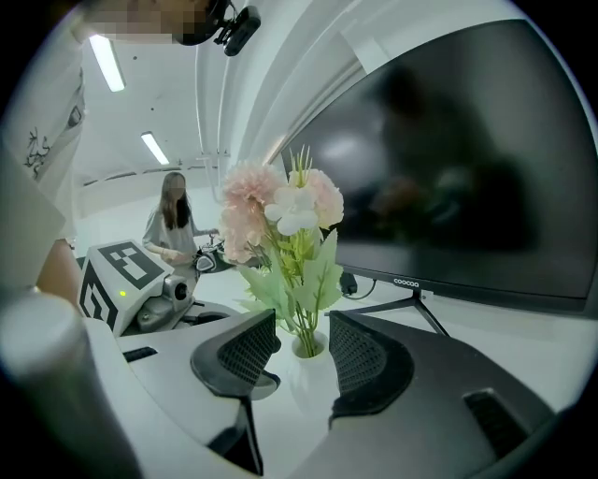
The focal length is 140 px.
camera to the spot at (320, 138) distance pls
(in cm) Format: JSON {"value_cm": 26.1}
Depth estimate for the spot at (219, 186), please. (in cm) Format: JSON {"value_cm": 262.2}
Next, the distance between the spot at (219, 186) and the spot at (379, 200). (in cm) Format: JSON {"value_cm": 320.3}
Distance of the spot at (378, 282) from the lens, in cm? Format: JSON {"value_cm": 39.0}
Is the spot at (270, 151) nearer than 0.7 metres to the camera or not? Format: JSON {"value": false}
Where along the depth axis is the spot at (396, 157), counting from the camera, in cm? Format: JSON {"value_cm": 16.2}
